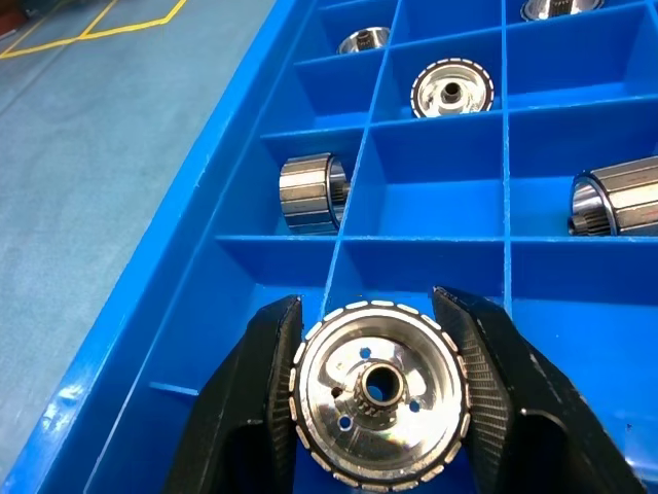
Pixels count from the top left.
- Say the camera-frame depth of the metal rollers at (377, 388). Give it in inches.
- 3.4 in.
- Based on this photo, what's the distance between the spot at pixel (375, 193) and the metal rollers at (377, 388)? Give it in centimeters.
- 10.4 cm.
